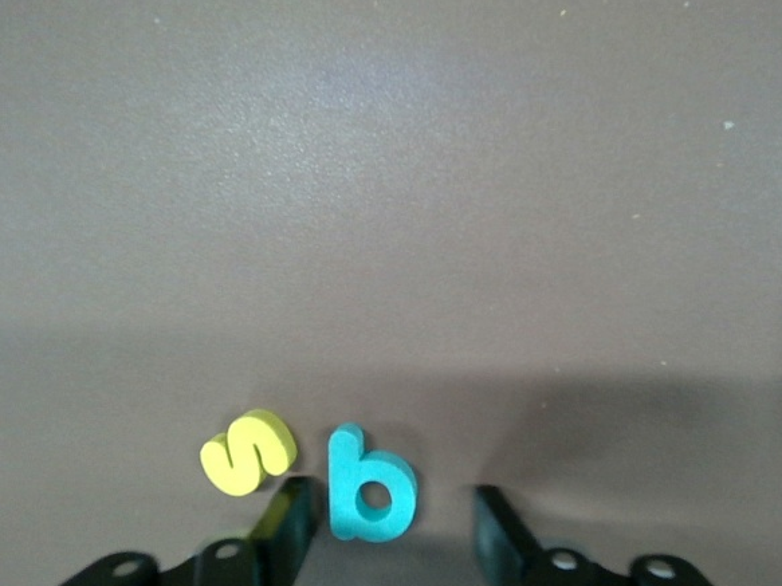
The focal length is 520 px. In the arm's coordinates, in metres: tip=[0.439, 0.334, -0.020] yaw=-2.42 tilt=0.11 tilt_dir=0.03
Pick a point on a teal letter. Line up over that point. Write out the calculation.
Teal letter: at (353, 467)
Going straight down, the gripper lands at: (398, 507)
Gap right in the image ≈ -0.008 m
Gap up in the image ≈ 0.021 m
Image right, in the arm's axes = (cos(yaw), sin(yaw)) = (cos(-2.42), sin(-2.42)) = (-0.751, -0.661)
Image up, in the arm's axes = (-sin(yaw), cos(yaw)) = (0.661, -0.751)
Move = gap right × image right + gap up × image up = -0.008 × (-0.751, -0.661) + 0.021 × (0.661, -0.751) = (0.020, -0.010) m
Target = tip + move = (0.439, 0.334) + (0.020, -0.010) = (0.459, 0.324) m
Length of the move = √(0.020² + (-0.010)²) = 0.022 m
Lined up already (within 0.02 m)? 0.022 ≥ 0.02, so no
